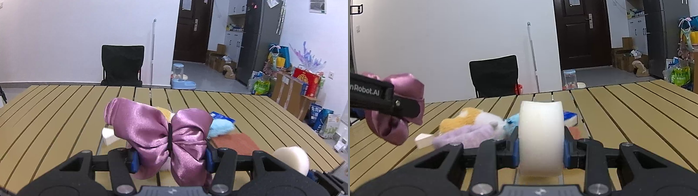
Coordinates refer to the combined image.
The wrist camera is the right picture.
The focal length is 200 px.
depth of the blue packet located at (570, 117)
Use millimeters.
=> 370 millimeters.
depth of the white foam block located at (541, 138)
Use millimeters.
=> 113 millimeters.
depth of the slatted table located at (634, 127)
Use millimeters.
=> 334 millimeters.
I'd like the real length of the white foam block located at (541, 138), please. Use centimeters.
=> 4.8 centimeters.
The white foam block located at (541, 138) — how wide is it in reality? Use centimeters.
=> 2.7 centimeters.
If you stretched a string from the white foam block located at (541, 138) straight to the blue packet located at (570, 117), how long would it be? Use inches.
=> 10.4 inches.
